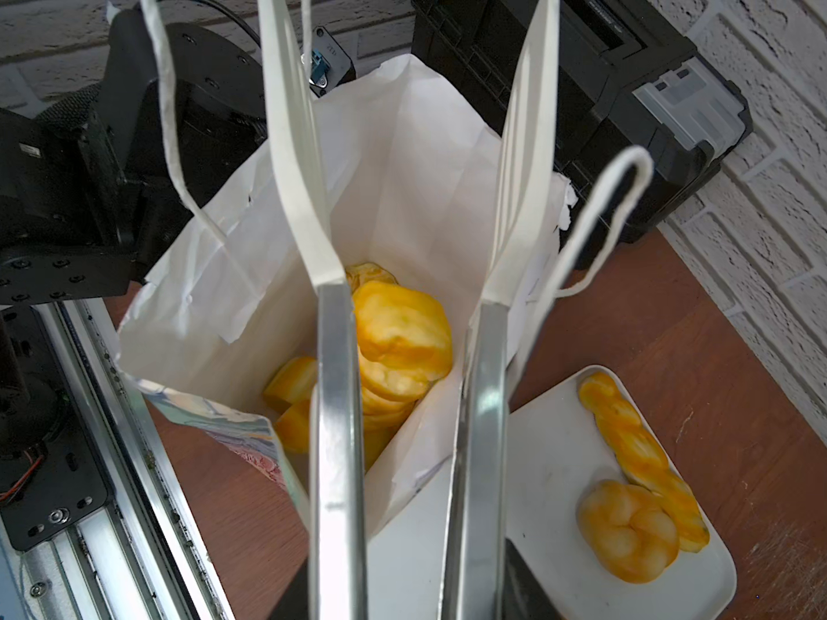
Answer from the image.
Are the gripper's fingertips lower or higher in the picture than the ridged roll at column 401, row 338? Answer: lower
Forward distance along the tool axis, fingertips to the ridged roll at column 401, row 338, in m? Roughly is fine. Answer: 0.14
